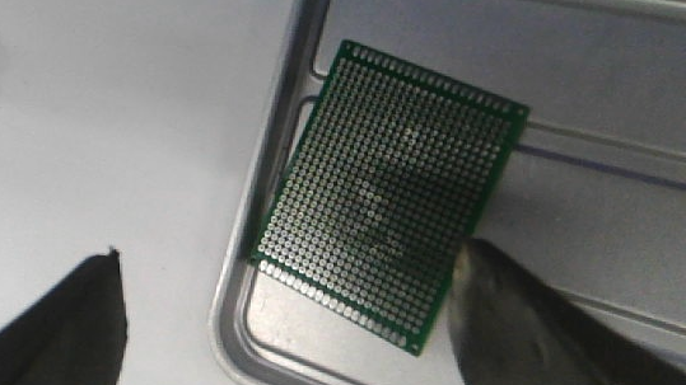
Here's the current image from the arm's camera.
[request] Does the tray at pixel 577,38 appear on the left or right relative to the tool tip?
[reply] Right, no doubt.
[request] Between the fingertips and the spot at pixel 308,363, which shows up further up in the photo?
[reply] The fingertips are further up in the photo.
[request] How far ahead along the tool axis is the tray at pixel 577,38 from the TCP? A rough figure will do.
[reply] 3 in ahead.
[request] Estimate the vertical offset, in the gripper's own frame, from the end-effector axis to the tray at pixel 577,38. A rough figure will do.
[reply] The gripper should go 1 in up.
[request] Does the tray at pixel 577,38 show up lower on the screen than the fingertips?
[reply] No.
